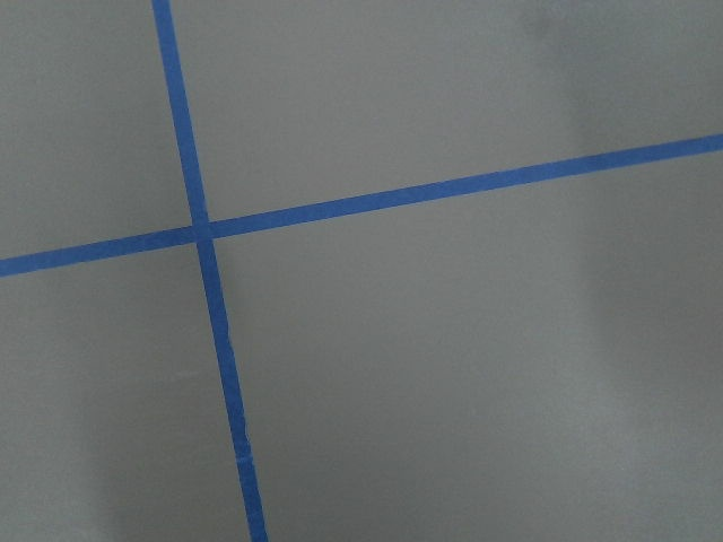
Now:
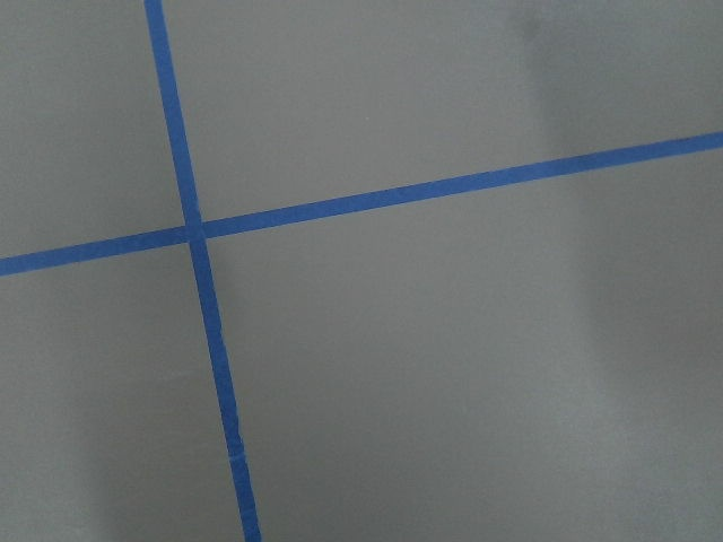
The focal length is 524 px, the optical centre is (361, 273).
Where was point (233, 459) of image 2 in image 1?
[240, 460]
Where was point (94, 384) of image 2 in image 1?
[100, 385]
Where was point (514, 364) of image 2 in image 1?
[523, 366]
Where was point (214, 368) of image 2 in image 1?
[221, 369]
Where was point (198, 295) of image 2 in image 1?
[205, 295]
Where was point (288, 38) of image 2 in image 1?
[296, 37]
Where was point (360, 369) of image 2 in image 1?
[368, 371]
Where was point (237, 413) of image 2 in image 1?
[244, 415]
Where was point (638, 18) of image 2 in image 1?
[650, 17]
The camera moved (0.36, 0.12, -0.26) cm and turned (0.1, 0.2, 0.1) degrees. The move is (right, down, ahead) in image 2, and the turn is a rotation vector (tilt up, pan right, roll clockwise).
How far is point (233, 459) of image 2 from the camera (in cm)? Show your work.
In image 1: (240, 460)
Lens distortion: small
Corrected for the turn = (240, 460) rotated by (-0.1, -0.2, -0.1) degrees = (238, 461)
Disparity in x = 238 - 233 = 5 px, too small to triangulate
Estimated depth ≈ 31.7 cm
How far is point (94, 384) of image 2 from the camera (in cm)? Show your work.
In image 1: (100, 385)
Lens distortion: small
Corrected for the turn = (100, 385) rotated by (-0.1, -0.2, -0.1) degrees = (98, 387)
Disparity in x = 98 - 94 = 4 px, too small to triangulate
Estimated depth ≈ 31.3 cm
